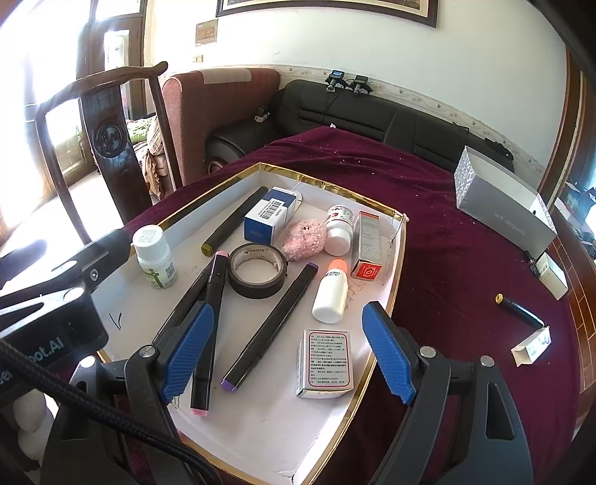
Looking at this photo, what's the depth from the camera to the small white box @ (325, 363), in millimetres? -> around 138 mm
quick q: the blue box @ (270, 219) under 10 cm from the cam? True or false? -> false
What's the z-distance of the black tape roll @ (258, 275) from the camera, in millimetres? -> around 229 mm
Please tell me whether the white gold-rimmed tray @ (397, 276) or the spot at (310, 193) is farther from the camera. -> the spot at (310, 193)
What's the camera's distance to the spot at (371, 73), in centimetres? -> around 120.0 cm
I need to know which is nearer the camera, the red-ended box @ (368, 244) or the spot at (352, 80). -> the red-ended box @ (368, 244)
